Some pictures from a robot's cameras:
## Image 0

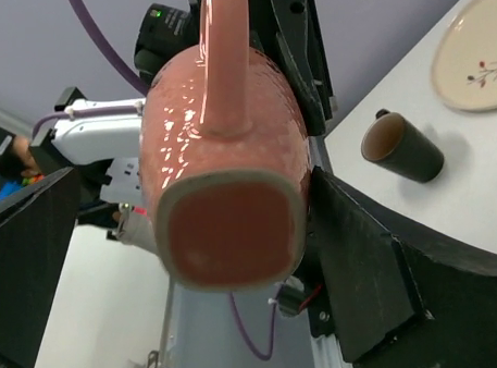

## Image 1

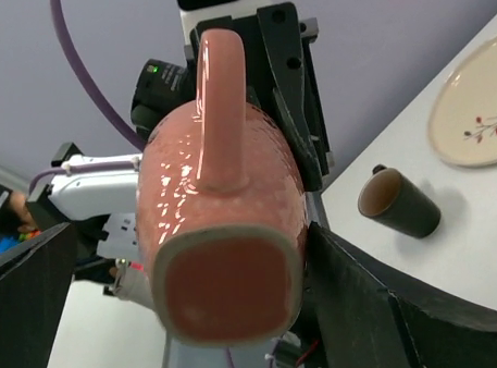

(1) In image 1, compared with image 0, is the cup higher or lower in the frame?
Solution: Lower
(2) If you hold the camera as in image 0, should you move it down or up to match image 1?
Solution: Up
